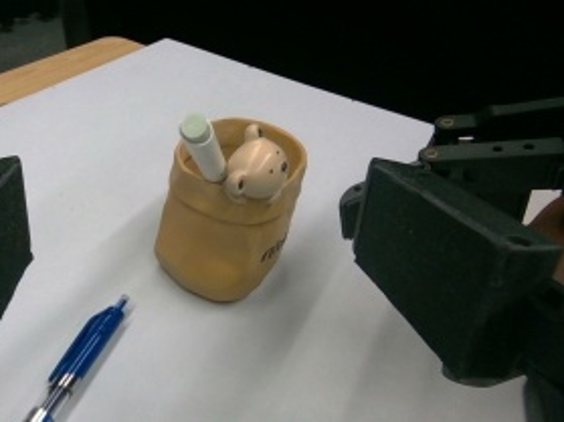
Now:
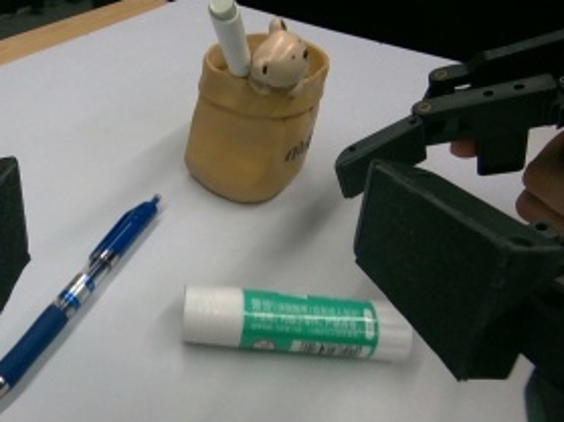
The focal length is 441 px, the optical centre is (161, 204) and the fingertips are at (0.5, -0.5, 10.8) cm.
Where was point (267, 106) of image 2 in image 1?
[243, 213]
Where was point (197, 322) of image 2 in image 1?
out of view
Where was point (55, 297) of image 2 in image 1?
out of view
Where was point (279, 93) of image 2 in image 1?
[256, 202]
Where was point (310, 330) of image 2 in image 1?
out of view
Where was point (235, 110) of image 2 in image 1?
[209, 213]
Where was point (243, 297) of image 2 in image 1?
out of view
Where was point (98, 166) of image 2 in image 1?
[61, 255]
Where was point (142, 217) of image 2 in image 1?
[108, 326]
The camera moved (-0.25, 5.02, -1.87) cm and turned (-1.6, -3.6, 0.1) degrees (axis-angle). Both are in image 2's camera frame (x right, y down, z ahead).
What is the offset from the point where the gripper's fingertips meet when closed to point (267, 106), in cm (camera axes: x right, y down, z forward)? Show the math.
Same point in image 1: (243, 213)
Lens distortion: small
Corrected for the turn = (243, 213) rotated by (1.6, 3.6, -0.1) degrees = (272, 201)
Shift in y = 201 - 106 = 95 px
Pixels from centre = 201 - 204 = -3 px
Depth = (focal length · move down - pixels from centre · move ahead) / shift = (441 · 5.02 - (-3) · (-1.87)) / 95 = (2213.82 - 5.61) / 95 = 2208.21 / 95 = 23.2 cm
Right of the camera = (x - centre x) · depth / focal length = (267 - 161) · 23.2 / 441 = 5.6 cm
Down from the camera = (y - centre y) · depth / focal length = (106 - 204) · 23.2 / 441 = -5.2 cm
From the fingertips = (right, down, depth) - fingertips = (5.6, -5.2, 23.2) - (0.5, -0.5, 10.8) = (5.1, -4.7, 12.4) cm
Would closing now pinch that exact spot? no
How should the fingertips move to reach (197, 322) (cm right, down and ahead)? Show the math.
Same point in image 1: out of view, so can't triangulate
Depth ≈ 18.7 cm
Right of the camera = (x - centre x) · depth / focal length = (197 - 161) · 18.7 / 441 = 1.5 cm
Down from the camera = (y - centre y) · depth / focal length = (322 - 204) · 18.7 / 441 = 5.0 cm
From the fingertips = (right, down, depth) - fingertips = (1.5, 5.0, 18.7) - (0.5, -0.5, 10.8) = (1.0, 5.5, 7.9) cm
Would closing now pinch that exact spot? no
